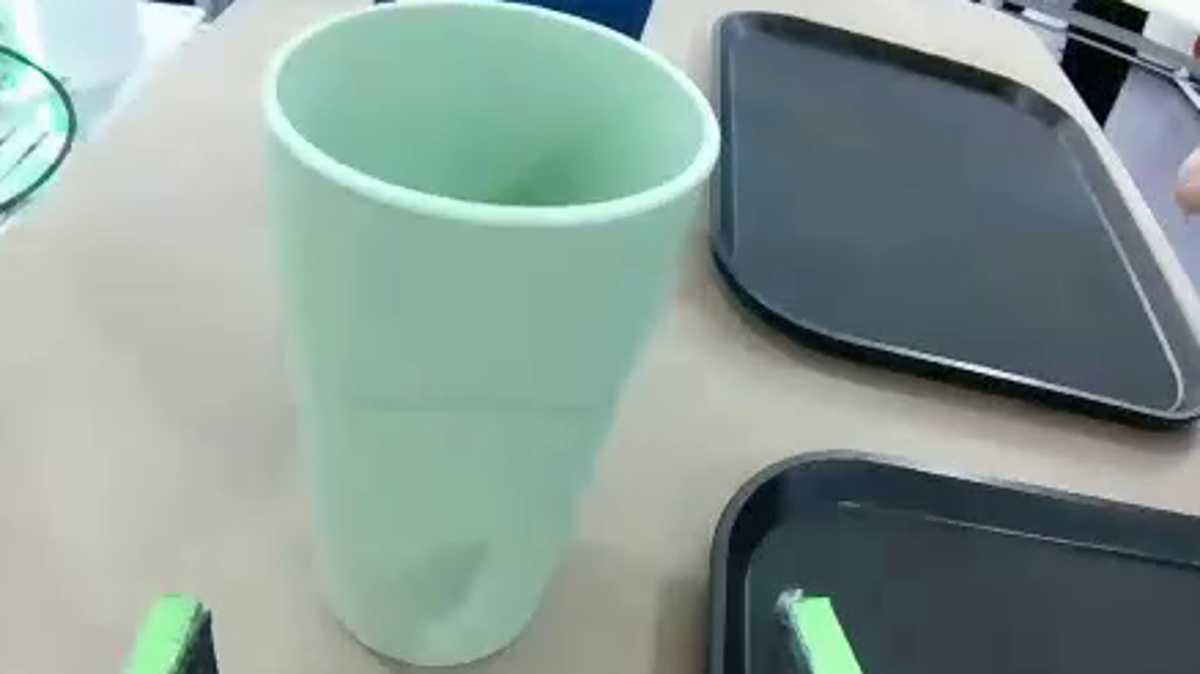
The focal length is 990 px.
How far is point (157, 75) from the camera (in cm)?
50.4
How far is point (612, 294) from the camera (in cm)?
17.3
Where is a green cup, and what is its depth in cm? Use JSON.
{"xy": [491, 165], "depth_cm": 23.9}
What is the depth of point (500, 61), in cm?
22.3
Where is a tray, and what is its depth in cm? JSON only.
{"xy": [916, 215], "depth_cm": 47.5}
